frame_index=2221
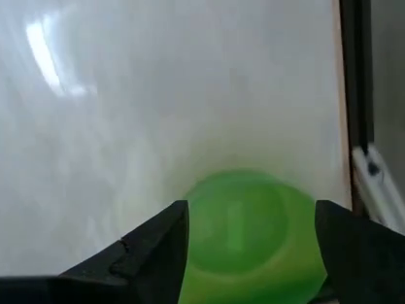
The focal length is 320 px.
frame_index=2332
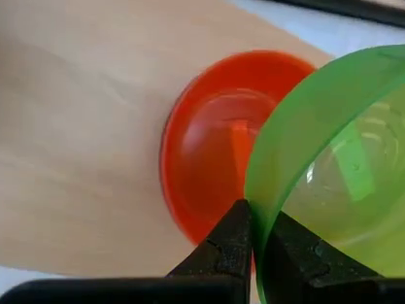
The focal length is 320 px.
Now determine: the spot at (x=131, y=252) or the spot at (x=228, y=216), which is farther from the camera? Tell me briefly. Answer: The spot at (x=131, y=252).
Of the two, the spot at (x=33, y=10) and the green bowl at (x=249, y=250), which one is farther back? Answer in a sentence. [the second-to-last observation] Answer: The green bowl at (x=249, y=250) is further.
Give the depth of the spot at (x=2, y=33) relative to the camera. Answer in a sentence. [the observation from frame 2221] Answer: It's 24.1 cm away.
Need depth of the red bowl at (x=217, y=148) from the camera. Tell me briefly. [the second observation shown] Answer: Maybe 21.0 cm.
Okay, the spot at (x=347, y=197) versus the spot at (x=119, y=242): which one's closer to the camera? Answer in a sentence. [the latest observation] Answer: That would be the spot at (x=347, y=197).
